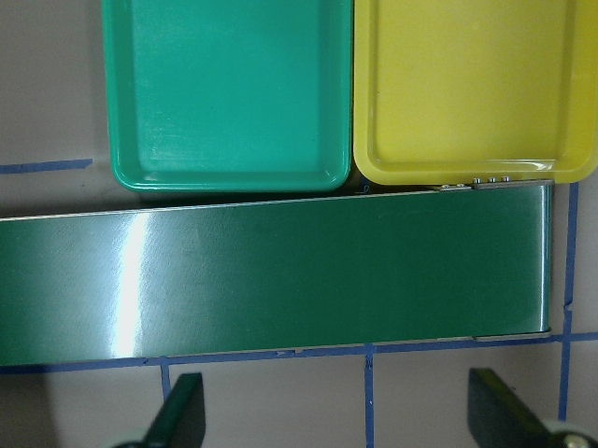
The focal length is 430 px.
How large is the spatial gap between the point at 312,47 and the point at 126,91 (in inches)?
7.93

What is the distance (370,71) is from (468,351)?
34.0cm

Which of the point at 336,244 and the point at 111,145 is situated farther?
the point at 111,145

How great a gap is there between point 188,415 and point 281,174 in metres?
0.367

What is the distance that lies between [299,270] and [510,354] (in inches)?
11.30

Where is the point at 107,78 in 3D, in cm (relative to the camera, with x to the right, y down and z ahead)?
(-19.8, -14.9, 44.5)

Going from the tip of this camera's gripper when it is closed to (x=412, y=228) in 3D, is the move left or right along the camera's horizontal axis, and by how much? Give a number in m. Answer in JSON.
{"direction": "right", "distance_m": 0.097}

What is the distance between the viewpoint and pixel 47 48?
1.512 ft

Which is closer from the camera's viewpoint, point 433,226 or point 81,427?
point 433,226

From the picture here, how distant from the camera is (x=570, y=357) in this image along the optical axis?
0.518 m

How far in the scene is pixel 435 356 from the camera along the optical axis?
51.5 cm

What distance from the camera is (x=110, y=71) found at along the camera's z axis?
0.444 meters

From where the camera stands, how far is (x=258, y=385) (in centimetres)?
52.0

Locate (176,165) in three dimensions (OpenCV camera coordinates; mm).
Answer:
(-137, -64, 478)

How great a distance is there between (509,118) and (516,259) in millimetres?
158

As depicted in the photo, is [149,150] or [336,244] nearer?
[336,244]

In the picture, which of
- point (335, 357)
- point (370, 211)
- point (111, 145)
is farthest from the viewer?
point (335, 357)

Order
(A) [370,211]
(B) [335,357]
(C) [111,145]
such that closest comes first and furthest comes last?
(A) [370,211]
(C) [111,145]
(B) [335,357]

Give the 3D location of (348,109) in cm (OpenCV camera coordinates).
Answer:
(5.0, -11.8, 44.9)

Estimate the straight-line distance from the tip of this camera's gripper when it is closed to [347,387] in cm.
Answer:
38.9

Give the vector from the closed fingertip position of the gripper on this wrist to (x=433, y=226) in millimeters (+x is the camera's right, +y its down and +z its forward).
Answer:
(117, -55, 263)

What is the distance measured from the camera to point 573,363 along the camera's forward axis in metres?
0.519

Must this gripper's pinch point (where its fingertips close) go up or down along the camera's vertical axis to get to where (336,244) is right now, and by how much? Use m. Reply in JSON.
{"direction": "up", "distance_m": 0.038}

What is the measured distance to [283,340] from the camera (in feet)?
1.444

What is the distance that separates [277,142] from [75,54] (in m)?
0.234

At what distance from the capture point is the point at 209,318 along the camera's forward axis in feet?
1.436

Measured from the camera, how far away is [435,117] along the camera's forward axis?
0.472m
